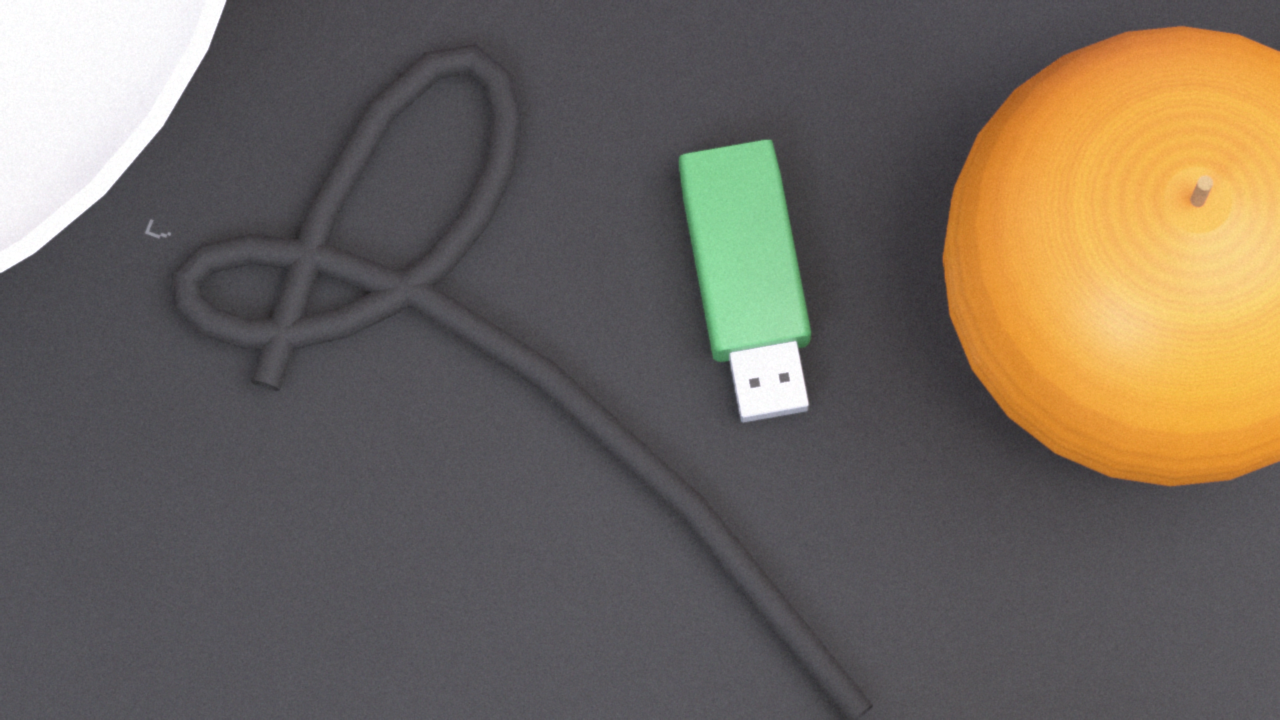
The USB stick near (748,274) is at a depth of 757 millimeters.
From the viewpoint of this photo, the point at (1054,97) is 712 millimeters away.
A straight line from the point at (481,216) to the USB stick near (748,274) would be 49 millimeters long.
The camera is separated from the point at (1014,259) by 705 millimeters.
